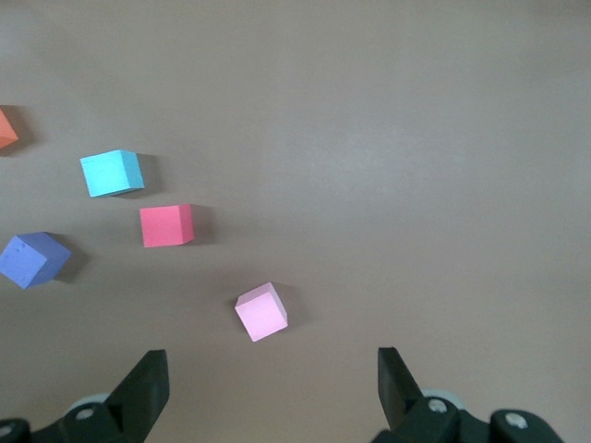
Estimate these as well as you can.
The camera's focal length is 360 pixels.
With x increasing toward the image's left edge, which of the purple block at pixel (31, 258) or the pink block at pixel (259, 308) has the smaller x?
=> The pink block.
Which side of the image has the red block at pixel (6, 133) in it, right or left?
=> Left.
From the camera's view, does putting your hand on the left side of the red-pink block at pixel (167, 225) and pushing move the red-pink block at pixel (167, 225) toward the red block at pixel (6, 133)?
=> No.
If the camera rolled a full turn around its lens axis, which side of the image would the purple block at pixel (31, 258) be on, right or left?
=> Left.
